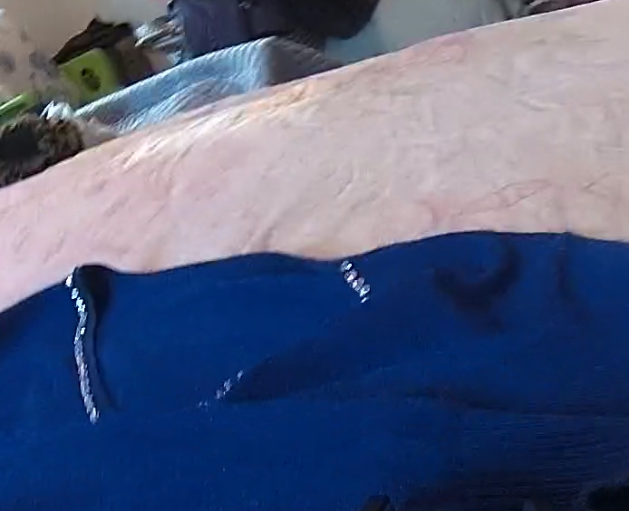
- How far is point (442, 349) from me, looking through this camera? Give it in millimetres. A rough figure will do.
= 210
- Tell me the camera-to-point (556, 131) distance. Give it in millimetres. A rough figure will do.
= 338
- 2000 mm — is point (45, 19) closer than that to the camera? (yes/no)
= No.
